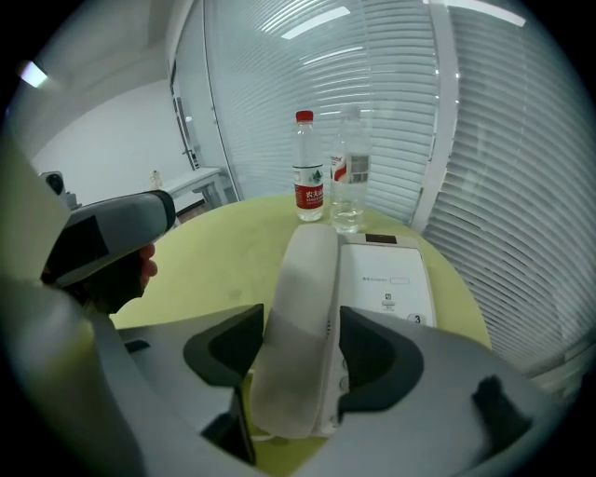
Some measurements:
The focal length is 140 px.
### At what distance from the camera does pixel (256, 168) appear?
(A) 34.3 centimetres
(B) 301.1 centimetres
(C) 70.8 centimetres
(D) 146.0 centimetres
(C) 70.8 centimetres

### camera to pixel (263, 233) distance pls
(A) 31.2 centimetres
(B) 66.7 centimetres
(A) 31.2 centimetres

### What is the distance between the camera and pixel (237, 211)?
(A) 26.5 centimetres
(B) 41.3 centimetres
(B) 41.3 centimetres

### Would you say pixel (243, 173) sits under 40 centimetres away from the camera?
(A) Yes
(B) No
(B) No

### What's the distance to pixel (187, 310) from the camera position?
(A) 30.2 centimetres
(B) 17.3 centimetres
(B) 17.3 centimetres

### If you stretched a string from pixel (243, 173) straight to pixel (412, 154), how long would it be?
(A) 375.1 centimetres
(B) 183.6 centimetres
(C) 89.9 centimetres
(C) 89.9 centimetres

